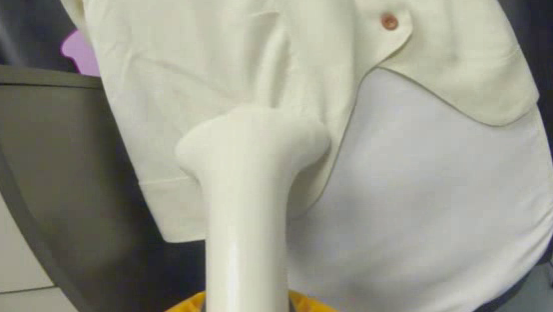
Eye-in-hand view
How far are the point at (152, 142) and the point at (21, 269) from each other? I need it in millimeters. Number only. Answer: 160
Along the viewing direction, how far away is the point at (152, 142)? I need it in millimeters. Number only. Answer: 261
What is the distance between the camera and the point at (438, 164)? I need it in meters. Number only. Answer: 0.261
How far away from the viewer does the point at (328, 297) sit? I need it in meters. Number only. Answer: 0.275
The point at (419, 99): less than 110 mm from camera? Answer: No.
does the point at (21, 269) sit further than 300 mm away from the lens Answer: No.
